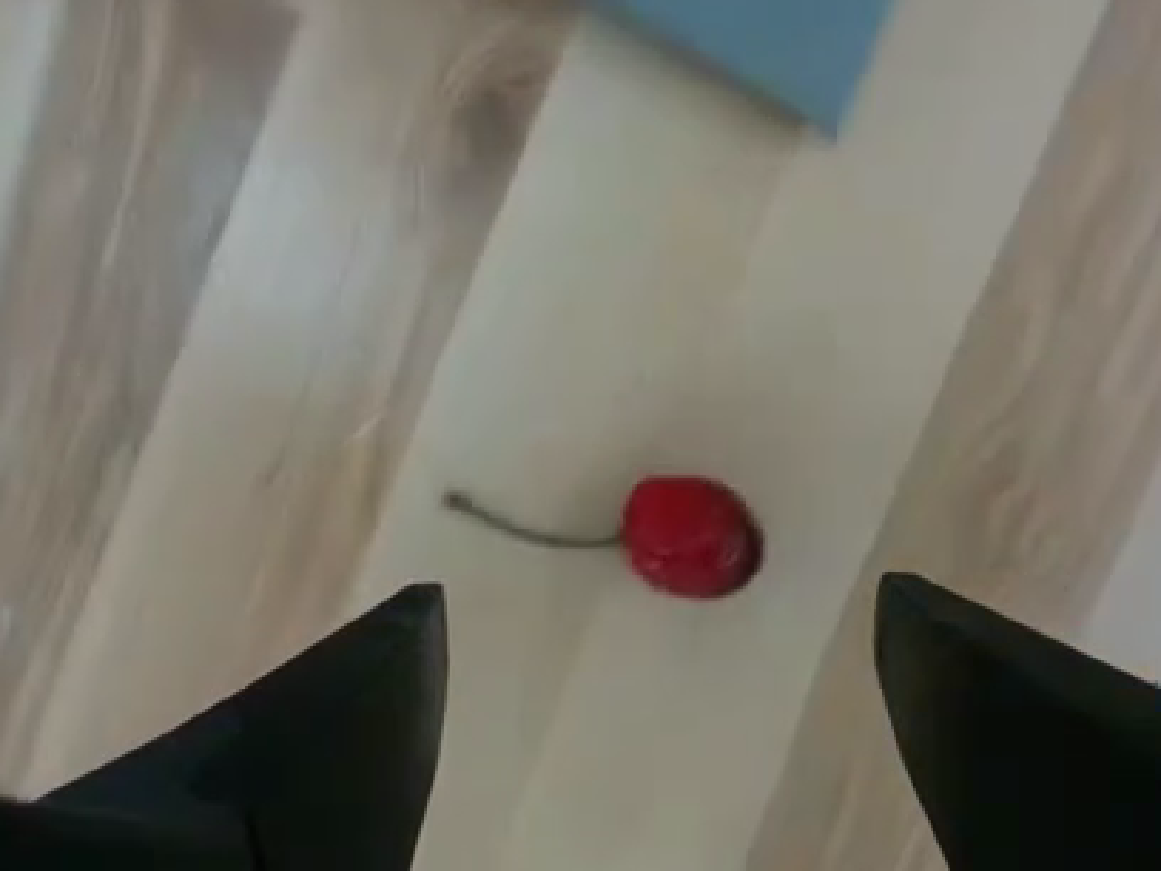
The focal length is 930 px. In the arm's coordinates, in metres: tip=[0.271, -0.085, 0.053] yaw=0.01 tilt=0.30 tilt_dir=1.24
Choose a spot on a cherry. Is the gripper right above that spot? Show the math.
Cherry: at (690, 533)
Going straight down, the gripper lands at: (594, 540)
Offset right in the picture: about 0.014 m
Offset up in the picture: about 0.003 m
Picture right, in the arm's axes = (cos(yaw), sin(yaw)) = (cos(0.01), sin(0.01)) = (1.000, 0.010)
Picture up, in the arm's axes = (-sin(yaw), cos(yaw)) = (-0.010, 1.000)
Move = offset right * picture right + offset up * picture up = 0.014 * (1.000, 0.010) + 0.003 * (-0.010, 1.000) = (0.014, 0.003) m
New position = tip + move = (0.271, -0.085) + (0.014, 0.003) = (0.285, -0.082) m
Distance to move = sqrt(0.014^2 + 0.003^2) = 0.014 m
Lined up (within 0.02 m)? 0.014 < 0.02, so yes
